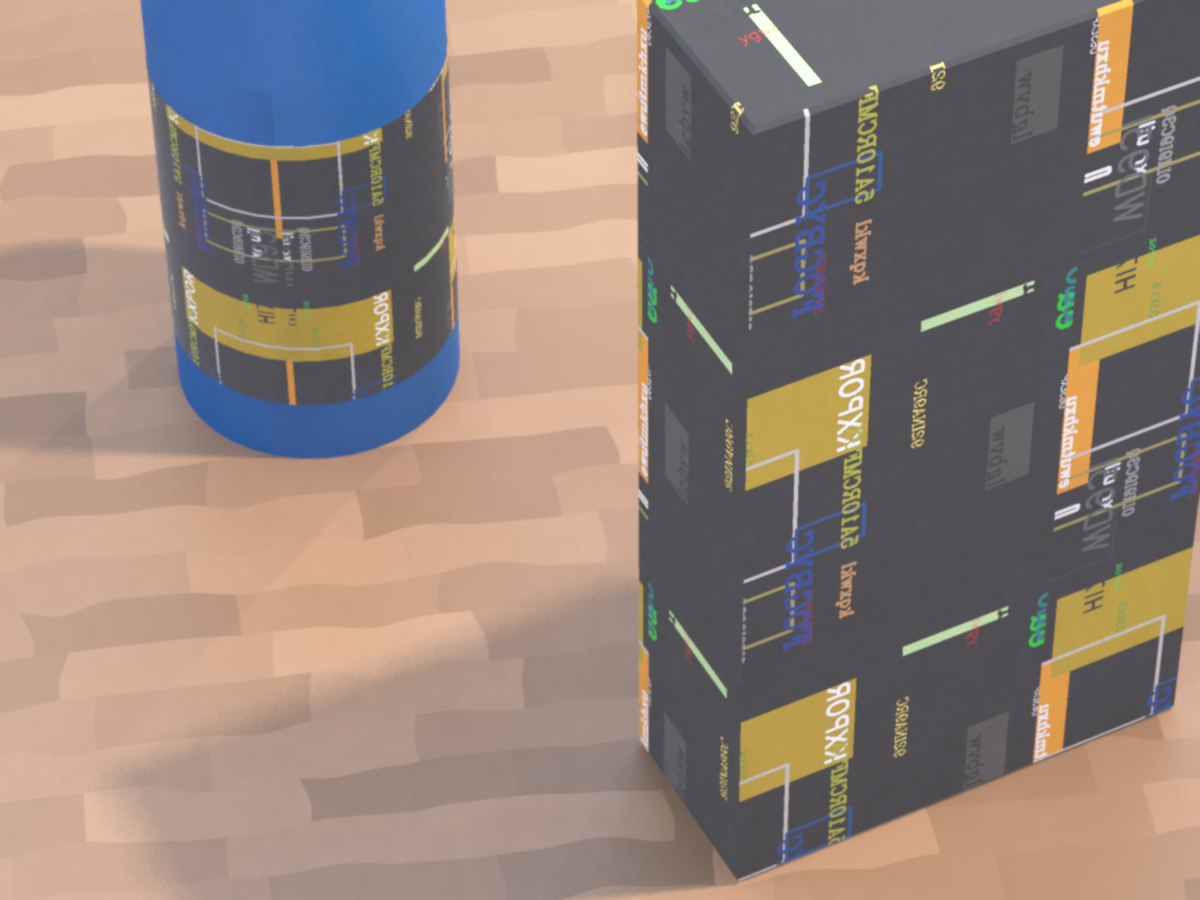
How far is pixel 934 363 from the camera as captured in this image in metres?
0.75

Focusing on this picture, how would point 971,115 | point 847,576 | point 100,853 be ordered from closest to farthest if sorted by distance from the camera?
point 971,115, point 847,576, point 100,853

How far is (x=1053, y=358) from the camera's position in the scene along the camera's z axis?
764mm

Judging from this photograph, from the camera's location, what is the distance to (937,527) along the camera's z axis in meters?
0.78

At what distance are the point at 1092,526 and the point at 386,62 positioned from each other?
0.514ft

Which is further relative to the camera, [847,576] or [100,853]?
[100,853]

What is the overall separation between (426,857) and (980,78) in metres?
0.20

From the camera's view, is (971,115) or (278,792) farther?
(278,792)

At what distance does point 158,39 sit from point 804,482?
16.6 cm

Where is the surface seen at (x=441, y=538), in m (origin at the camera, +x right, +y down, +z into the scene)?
(-0.031, 0.017, 0.882)

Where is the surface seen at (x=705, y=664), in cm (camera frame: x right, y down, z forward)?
(1.9, 3.8, 79.5)

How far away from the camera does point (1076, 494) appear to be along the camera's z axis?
79.1 centimetres

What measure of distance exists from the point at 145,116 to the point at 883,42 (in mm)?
301

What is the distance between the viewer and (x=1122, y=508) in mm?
800

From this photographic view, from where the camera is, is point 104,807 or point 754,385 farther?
point 104,807

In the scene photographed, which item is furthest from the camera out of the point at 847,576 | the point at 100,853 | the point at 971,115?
the point at 100,853

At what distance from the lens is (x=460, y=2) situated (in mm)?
1000

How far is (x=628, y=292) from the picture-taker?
0.93 metres

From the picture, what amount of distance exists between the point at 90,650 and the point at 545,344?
12.0 centimetres

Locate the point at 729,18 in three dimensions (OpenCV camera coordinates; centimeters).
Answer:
(2.0, -6.8, 71.3)

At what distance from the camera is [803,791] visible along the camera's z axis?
810 mm

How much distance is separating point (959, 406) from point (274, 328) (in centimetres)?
16.8

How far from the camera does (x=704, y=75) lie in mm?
704
